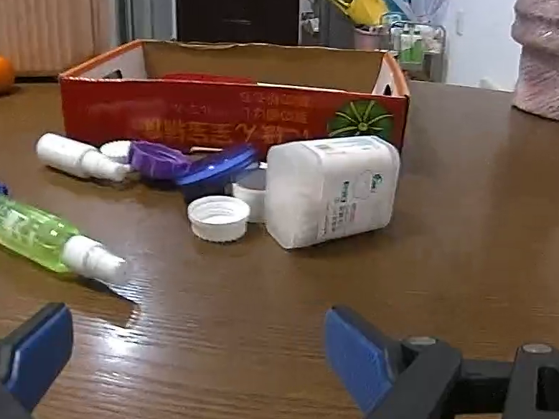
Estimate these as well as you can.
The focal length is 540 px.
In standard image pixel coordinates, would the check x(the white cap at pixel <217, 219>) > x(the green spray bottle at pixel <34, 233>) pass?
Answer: Yes
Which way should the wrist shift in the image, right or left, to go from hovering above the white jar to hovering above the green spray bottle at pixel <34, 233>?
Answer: Left
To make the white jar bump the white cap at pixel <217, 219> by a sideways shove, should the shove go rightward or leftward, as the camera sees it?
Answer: Leftward
